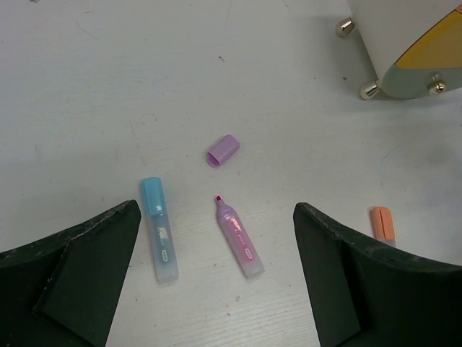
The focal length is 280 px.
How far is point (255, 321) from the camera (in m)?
0.319
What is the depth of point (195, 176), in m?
0.355
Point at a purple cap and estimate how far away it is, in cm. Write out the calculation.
Location: (227, 146)
Endpoints: (208, 164), (235, 138)
Apparent size = √((235 - 208)² + (164 - 138)²) = 37 px
True size ≈ 4.7 cm
Depth = focal length × true size / apparent size = 280 × 4.7 / 37 = 35.6 cm
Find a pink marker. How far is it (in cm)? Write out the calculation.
Location: (232, 225)
Endpoints: (216, 197), (256, 274)
Apparent size = √((256 - 216)² + (274 - 197)²) = 87 px
True size ≈ 10.2 cm
Depth = focal length × true size / apparent size = 280 × 10.2 / 87 = 32.8 cm
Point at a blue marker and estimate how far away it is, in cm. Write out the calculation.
Location: (164, 256)
Endpoints: (149, 178), (169, 280)
Apparent size = √((169 - 149)² + (280 - 178)²) = 104 px
True size ≈ 11.7 cm
Depth = focal length × true size / apparent size = 280 × 11.7 / 104 = 31.5 cm
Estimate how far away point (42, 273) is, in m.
0.073
